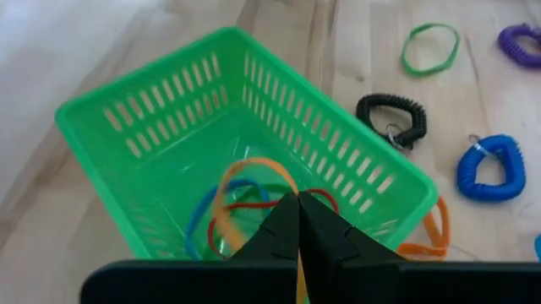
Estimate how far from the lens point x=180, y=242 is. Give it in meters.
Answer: About 0.152 m.
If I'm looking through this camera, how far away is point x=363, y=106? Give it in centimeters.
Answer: About 20.8 cm.
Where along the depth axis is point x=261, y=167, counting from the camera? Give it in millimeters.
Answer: About 179 mm.
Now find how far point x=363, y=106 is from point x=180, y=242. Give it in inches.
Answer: About 6.2 in.
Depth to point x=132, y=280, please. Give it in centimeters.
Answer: About 3.4 cm.
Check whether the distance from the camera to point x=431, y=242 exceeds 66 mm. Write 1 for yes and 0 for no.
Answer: 1
